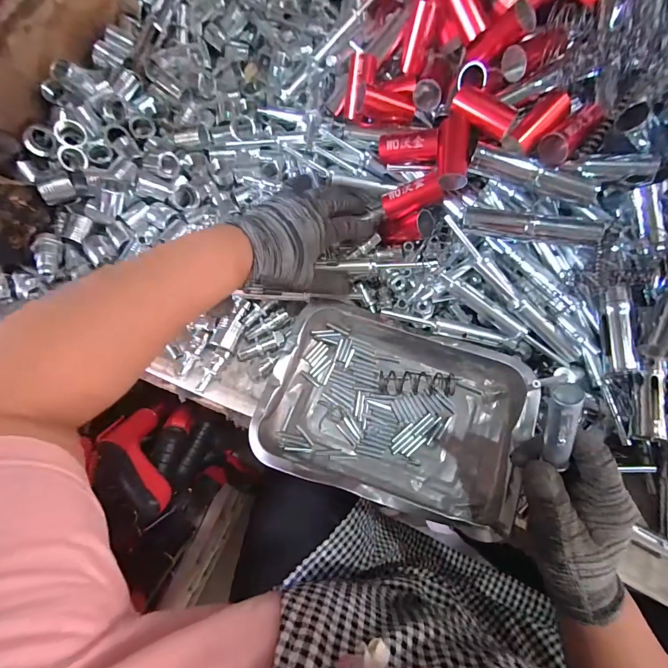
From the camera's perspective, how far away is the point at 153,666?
16.4 cm

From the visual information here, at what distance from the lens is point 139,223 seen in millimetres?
457

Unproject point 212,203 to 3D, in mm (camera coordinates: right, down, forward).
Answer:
(-145, -156, 457)

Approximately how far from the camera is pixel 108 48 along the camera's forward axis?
1.616 feet

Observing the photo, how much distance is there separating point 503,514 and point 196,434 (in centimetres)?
39.1

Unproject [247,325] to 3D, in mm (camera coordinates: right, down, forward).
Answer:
(-96, -8, 419)

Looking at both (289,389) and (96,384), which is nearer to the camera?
(96,384)

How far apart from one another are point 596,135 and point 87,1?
24.01 inches

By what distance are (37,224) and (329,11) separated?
0.477 meters

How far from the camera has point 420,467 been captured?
1.186 feet

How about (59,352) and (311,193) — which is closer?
(59,352)

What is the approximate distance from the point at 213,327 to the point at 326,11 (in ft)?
1.579

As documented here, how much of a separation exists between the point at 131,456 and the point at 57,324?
232 millimetres

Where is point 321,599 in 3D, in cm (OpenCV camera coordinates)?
(-0.8, 19.3, 26.1)

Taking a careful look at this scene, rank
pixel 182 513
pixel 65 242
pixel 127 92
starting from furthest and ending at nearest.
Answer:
pixel 182 513, pixel 127 92, pixel 65 242

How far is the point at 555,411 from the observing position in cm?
22.4

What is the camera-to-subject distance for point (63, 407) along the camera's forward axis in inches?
10.28

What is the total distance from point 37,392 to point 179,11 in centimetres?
54.6

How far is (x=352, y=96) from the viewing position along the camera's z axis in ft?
1.393

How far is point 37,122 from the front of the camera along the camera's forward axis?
0.464 m

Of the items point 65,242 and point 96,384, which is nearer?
point 96,384

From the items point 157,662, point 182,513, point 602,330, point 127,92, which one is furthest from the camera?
point 182,513

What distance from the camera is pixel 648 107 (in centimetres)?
34.6
